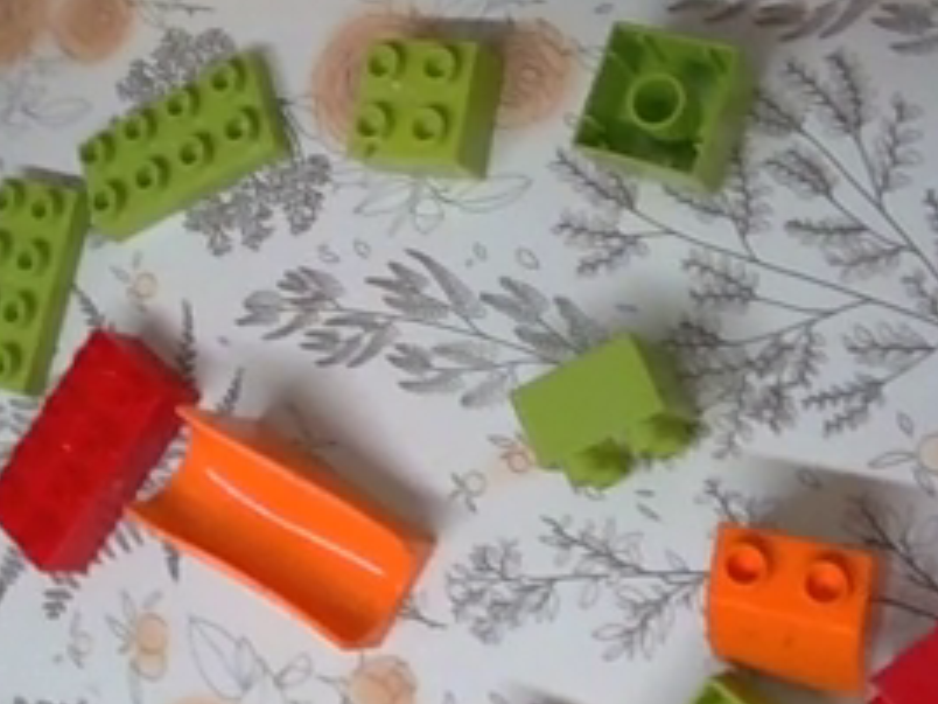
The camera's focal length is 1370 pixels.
Suppose the picture is shown in a mirror. Does the green lego at [670, 96] then appear on the left?
a: no
b: yes
b
With the camera turning leftward, would whatever is at the centre of the current view leave the shot later or earlier than the green lego at [670, 96]?
a: later
b: earlier
a
